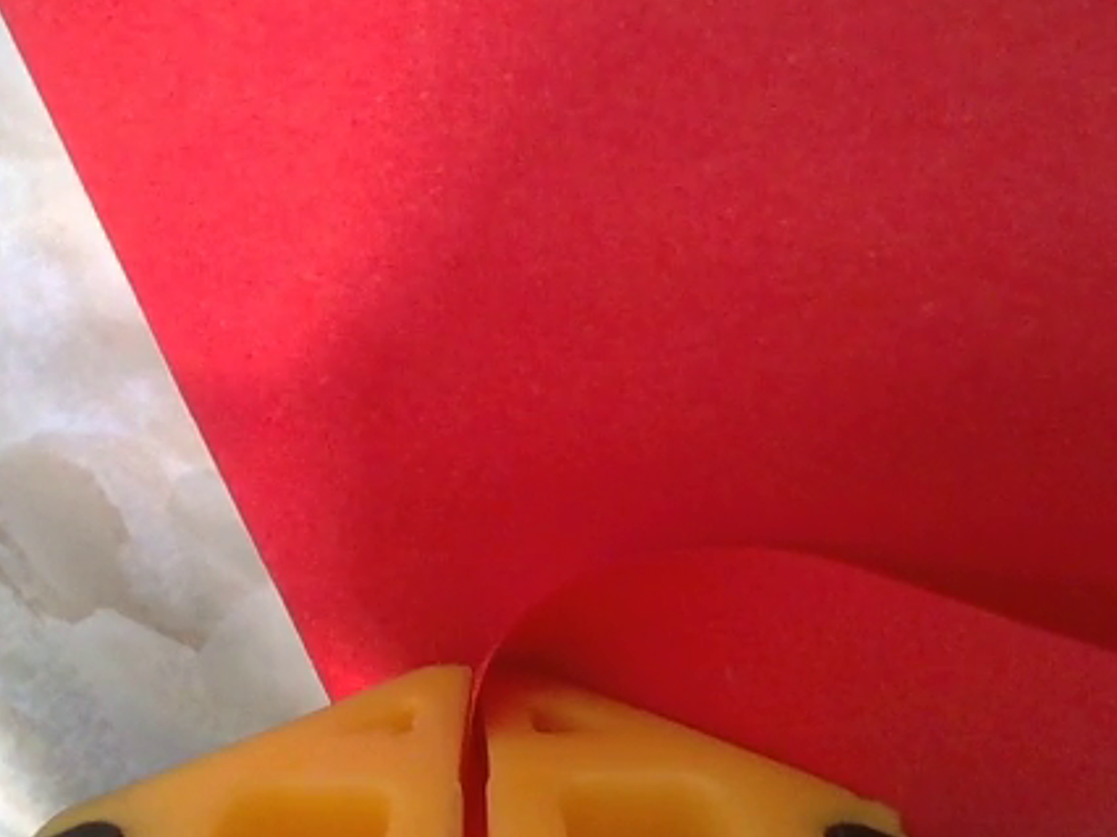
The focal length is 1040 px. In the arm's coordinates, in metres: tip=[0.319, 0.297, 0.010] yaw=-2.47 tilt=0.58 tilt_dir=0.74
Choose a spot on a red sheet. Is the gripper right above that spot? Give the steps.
Red sheet: pixel (638, 116)
Spot straight below the gripper: (480, 713)
Gap right in the image ≈ 0.012 m
Gap up in the image ≈ 0.058 m
Image right, in the arm's axes = (cos(yaw), sin(yaw)) = (cos(-2.47), sin(-2.47)) = (-0.783, -0.622)
Image up, in the arm's axes = (-sin(yaw), cos(yaw)) = (0.622, -0.783)
Move = gap right × image right + gap up × image up = 0.012 × (-0.783, -0.622) + 0.058 × (0.622, -0.783) = (0.027, -0.053) m
New position = tip + move = (0.319, 0.297) + (0.027, -0.053) = (0.346, 0.244) m
Length of the move = √(0.027² + (-0.053)²) = 0.059 m
Lined up (within 0.02 m)? 0.059 ≥ 0.02, so no
